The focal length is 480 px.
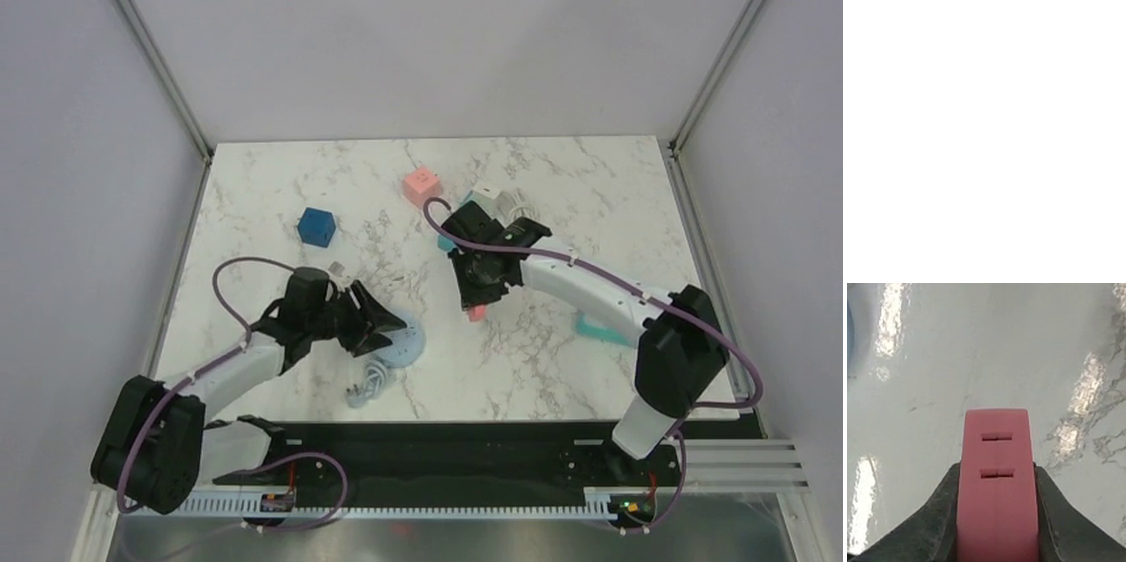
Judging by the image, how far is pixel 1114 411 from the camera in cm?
25.1

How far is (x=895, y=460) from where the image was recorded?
0.289 m

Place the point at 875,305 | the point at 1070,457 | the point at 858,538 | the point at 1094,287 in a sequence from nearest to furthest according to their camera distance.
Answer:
the point at 1094,287
the point at 875,305
the point at 1070,457
the point at 858,538

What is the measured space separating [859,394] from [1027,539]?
197mm

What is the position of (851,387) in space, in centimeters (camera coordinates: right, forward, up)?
(-7.5, 26.9, 1.9)

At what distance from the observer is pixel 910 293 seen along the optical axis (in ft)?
0.777

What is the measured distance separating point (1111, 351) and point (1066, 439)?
56mm

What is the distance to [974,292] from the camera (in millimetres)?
232

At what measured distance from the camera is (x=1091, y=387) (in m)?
0.246

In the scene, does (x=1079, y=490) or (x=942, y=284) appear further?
(x=1079, y=490)

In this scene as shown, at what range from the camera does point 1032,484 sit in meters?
0.103

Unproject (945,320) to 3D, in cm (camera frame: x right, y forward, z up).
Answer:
(-2.0, 24.1, 5.1)

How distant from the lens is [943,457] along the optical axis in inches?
11.09

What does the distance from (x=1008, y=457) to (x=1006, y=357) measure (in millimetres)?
142

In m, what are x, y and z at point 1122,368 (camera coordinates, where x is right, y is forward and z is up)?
(0.069, 0.239, 0.027)

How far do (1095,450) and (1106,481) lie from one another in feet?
0.071

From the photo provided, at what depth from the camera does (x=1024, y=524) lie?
9.7 centimetres

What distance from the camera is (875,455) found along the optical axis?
289 mm

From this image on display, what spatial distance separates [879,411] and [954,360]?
55mm

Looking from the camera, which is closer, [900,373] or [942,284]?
[942,284]

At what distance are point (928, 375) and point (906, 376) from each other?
1.2 centimetres

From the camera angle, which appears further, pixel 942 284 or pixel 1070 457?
pixel 1070 457

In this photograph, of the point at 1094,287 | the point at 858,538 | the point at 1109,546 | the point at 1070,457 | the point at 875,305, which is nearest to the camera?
the point at 1109,546
